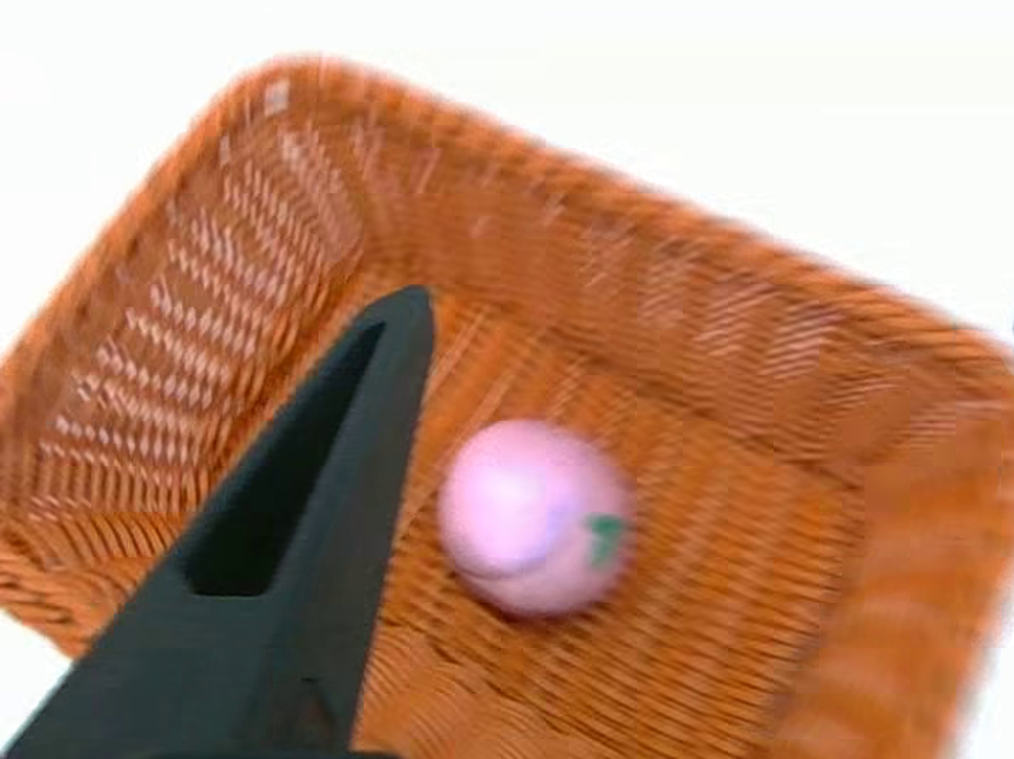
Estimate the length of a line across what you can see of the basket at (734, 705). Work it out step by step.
Physical size ≈ 27.0 cm
Edge pixels: (52, 299), (966, 696)
Size in pixels = √((966 − 52)² + (696 − 299)²) = 996 px
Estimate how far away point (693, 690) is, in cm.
29.1
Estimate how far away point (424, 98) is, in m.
0.308
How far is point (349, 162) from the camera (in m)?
0.330
